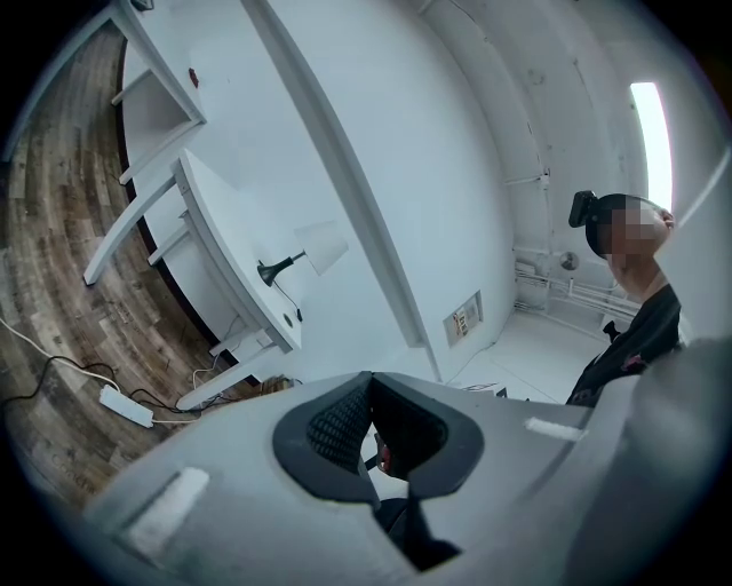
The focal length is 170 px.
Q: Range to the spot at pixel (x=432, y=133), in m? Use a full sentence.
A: Relative to the camera, the spot at pixel (x=432, y=133) sits at a depth of 1.00 meters.
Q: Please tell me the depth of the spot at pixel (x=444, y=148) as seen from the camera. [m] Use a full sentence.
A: Seen from the camera, the spot at pixel (x=444, y=148) lies at a depth of 1.07 meters.
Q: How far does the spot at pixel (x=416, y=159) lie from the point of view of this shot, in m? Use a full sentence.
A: Judging by eye, the spot at pixel (x=416, y=159) is 1.01 meters from the camera.
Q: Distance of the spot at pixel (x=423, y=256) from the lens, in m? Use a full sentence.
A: Along the camera's viewing axis, the spot at pixel (x=423, y=256) is 1.21 meters out.
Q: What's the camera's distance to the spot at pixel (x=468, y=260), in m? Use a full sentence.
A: Looking through the camera, the spot at pixel (x=468, y=260) is about 1.42 meters away.
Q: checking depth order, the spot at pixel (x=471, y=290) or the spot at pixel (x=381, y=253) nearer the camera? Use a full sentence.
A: The nearer to the camera, of the spot at pixel (x=471, y=290) and the spot at pixel (x=381, y=253), is the spot at pixel (x=381, y=253).
